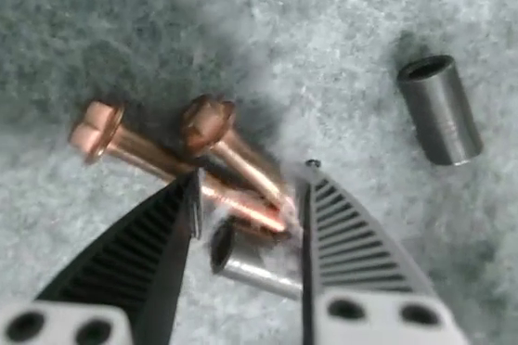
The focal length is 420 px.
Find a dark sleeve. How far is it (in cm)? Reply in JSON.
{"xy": [440, 111], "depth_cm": 13.2}
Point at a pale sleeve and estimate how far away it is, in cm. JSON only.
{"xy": [249, 263], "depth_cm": 13.3}
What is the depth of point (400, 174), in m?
0.148
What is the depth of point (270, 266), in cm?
13.6
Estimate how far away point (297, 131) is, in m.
0.136
